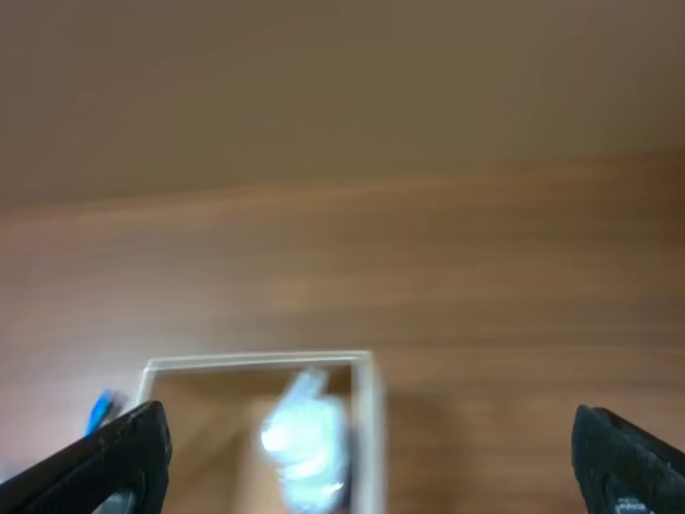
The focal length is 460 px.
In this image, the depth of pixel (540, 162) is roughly 21.4 in.
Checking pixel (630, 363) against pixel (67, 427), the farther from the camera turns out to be pixel (67, 427).
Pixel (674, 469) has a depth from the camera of 2.4 in.
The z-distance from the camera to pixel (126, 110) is 20.8 in.
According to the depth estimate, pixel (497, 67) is 17.4 in from the camera.
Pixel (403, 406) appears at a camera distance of 17.0 in.
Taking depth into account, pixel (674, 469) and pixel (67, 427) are 22.1 in apart.
